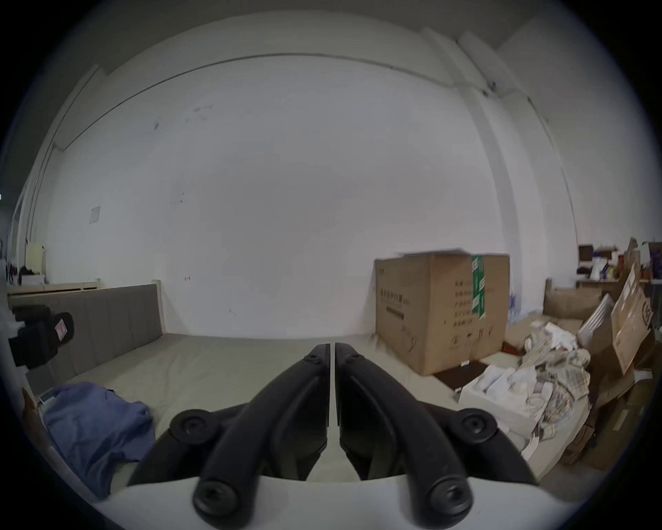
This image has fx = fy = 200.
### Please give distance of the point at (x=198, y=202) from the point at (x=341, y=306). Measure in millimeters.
~1206 mm

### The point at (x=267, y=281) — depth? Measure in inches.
The depth is 45.6 in.

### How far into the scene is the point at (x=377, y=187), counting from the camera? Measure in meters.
Estimated at 1.261 m.

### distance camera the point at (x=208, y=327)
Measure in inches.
43.1 in, roughly.

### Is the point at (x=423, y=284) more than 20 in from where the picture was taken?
Yep

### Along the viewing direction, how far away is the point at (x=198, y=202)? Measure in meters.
1.100 m, roughly.

